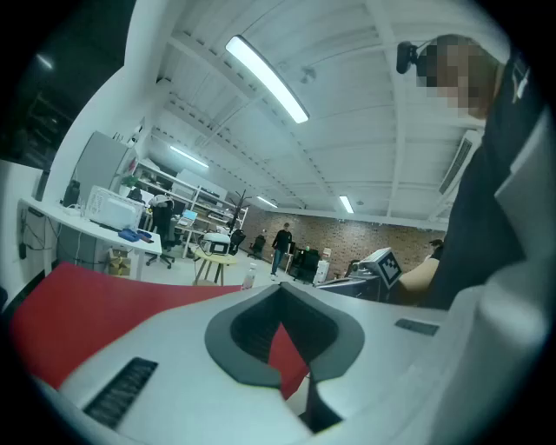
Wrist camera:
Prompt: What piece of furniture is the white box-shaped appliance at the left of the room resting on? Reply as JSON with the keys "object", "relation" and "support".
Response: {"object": "white box-shaped appliance", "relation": "on", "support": "white table"}

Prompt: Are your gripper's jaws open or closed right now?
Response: Open

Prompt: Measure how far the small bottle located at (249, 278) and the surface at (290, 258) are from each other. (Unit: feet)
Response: 14.6 ft

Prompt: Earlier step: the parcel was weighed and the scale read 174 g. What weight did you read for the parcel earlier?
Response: The parcel weighed 174 g.

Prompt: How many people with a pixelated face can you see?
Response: One

